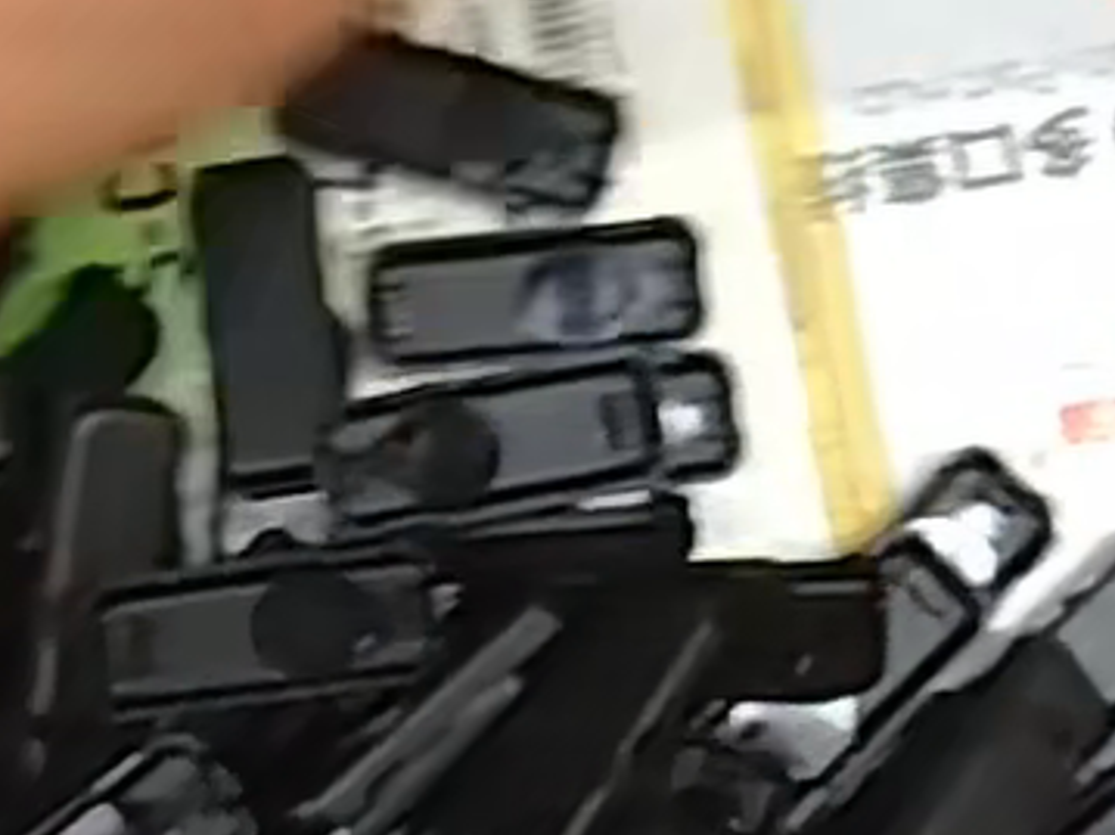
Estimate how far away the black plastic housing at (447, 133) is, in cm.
29.2
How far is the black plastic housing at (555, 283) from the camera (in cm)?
28.5
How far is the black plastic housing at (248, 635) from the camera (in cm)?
26.8
